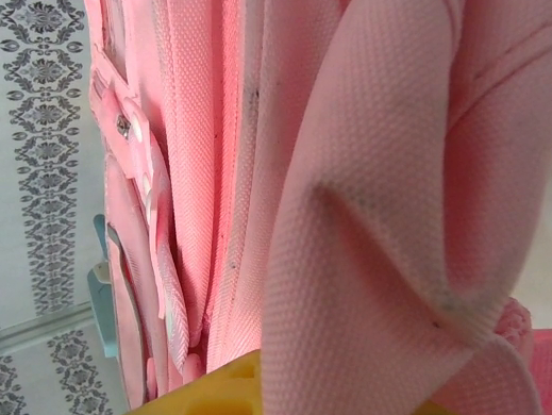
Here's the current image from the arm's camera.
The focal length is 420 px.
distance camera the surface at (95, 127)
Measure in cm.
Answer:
approximately 51.7 cm
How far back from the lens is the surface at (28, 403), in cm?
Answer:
approximately 79.7 cm
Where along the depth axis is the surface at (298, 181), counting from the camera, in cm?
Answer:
approximately 6.1 cm
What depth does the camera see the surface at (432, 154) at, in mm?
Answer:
approximately 60 mm
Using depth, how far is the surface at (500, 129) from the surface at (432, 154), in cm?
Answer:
approximately 1.5 cm
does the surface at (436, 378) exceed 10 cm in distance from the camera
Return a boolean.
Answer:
false
